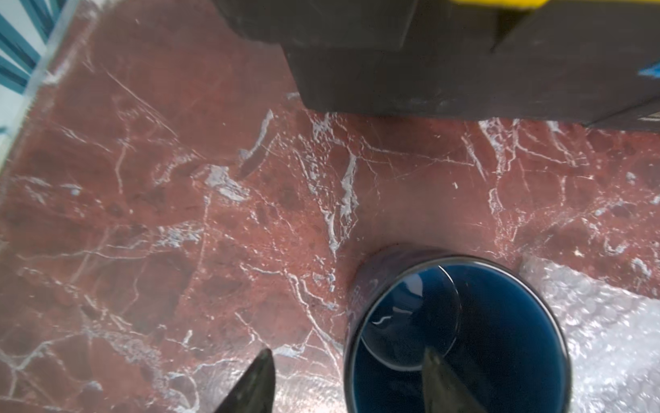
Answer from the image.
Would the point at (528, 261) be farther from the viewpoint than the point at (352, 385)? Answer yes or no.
yes

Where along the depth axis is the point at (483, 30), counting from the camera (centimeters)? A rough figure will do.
8

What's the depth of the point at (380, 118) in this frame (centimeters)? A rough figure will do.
19

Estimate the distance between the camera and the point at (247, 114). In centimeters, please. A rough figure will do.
19

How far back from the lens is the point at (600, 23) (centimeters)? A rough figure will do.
7

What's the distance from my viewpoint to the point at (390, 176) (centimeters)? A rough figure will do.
19

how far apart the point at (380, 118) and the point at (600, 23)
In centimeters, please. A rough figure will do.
13

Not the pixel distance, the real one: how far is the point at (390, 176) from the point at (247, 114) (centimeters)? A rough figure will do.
11

